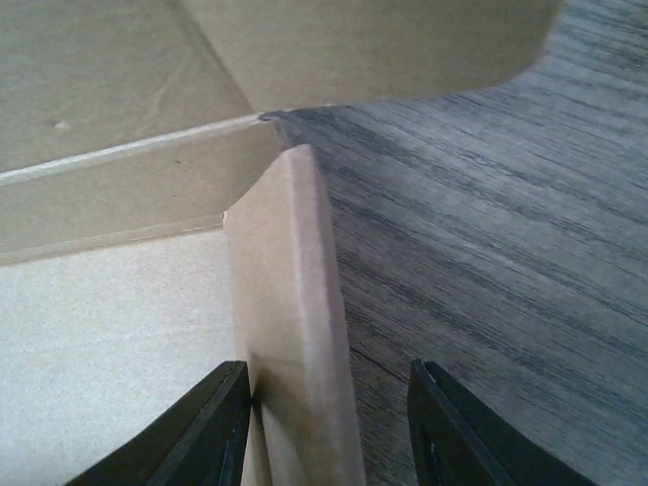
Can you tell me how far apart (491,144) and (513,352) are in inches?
2.43

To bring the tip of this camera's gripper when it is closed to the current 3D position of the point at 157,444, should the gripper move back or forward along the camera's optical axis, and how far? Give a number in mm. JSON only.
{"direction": "back", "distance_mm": 37}

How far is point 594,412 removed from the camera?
0.103 metres

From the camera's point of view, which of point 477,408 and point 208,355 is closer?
point 477,408

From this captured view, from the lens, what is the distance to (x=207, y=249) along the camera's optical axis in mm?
134

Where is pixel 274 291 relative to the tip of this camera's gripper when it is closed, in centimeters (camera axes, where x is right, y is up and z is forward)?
(-1.3, 2.2, 0.4)

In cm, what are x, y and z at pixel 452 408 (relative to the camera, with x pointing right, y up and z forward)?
(2.3, -3.0, 7.0)

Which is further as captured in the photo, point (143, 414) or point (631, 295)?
point (143, 414)

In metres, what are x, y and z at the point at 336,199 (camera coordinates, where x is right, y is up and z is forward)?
(0.005, 0.014, 0.127)

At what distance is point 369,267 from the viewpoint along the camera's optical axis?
12.1 cm

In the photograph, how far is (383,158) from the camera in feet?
0.413

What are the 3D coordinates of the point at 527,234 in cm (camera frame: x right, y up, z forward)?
(5.9, 0.2, 11.4)

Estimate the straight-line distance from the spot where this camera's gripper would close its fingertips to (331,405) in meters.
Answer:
0.014

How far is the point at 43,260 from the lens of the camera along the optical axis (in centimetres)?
14.5

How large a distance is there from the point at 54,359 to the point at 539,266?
0.532ft

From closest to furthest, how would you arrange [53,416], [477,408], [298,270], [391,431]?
[477,408] → [298,270] → [391,431] → [53,416]

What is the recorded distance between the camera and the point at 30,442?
0.440 feet

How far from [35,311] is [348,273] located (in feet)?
0.379

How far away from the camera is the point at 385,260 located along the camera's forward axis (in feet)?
0.396

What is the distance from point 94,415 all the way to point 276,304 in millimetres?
85

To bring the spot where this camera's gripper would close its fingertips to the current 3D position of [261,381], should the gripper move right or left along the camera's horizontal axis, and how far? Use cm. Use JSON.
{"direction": "left", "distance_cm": 1.7}

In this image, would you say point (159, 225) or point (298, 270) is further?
point (159, 225)

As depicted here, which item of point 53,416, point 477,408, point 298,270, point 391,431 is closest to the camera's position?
point 477,408

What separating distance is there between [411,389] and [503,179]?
0.068 m

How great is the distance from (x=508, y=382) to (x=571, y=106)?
8.3cm

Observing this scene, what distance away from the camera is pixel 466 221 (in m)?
0.118

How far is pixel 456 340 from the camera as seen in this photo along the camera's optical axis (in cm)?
11.3
